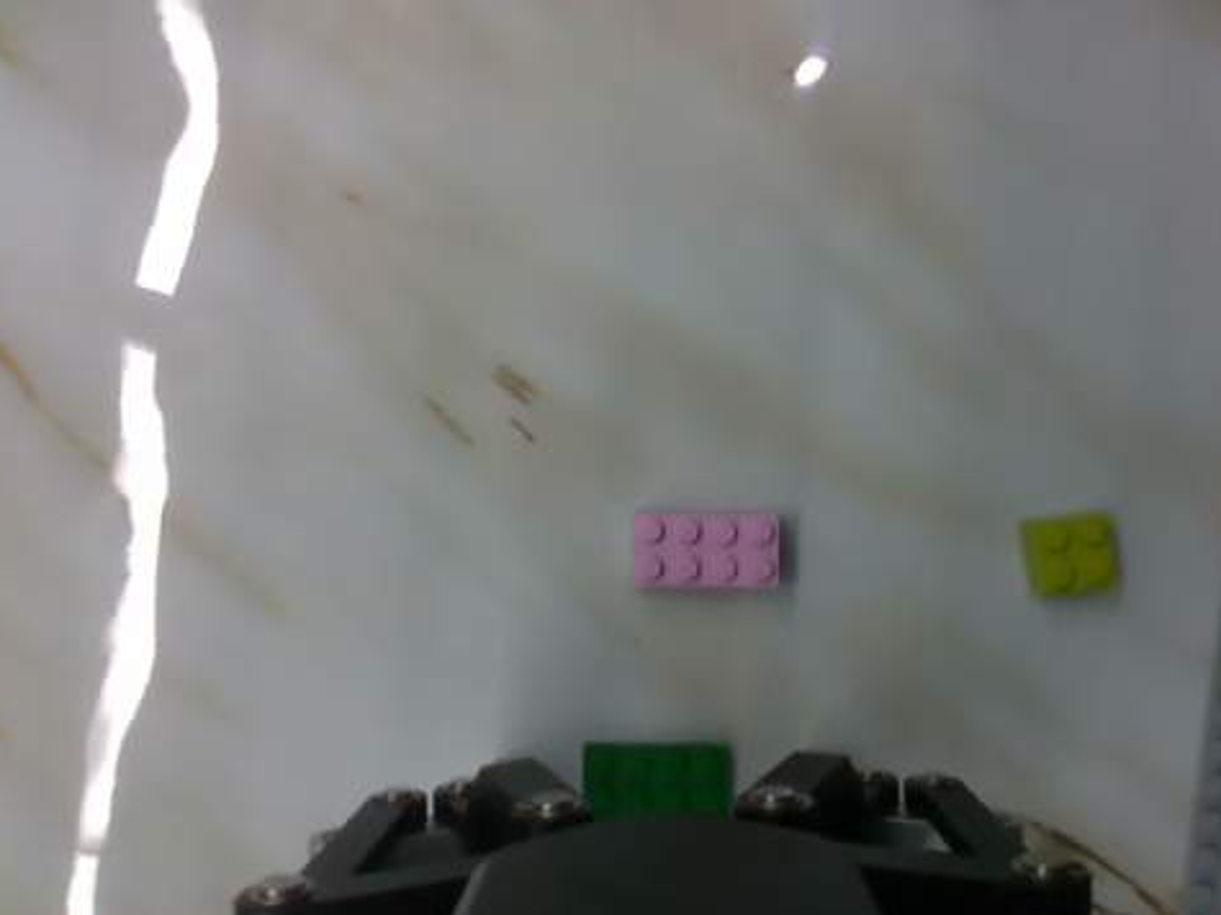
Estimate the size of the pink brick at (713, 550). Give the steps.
True span ~ 3.1 cm
Edge pixels: (635, 548), (776, 552)
Span in the image = sqrt((776 - 635)**2 + (552 - 548)**2) = 141 px
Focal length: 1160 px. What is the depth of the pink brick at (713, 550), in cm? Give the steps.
Distance = focal length * true span / span in the image = 1160 * 3.1 / 141 = 25.5 cm
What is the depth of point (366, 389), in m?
0.259
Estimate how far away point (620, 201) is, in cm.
26.1
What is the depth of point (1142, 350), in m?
0.262
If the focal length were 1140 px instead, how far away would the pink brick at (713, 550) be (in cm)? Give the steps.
Distance = focal length * true span / span in the image = 1140 * 3.1 / 141 = 25.1 cm
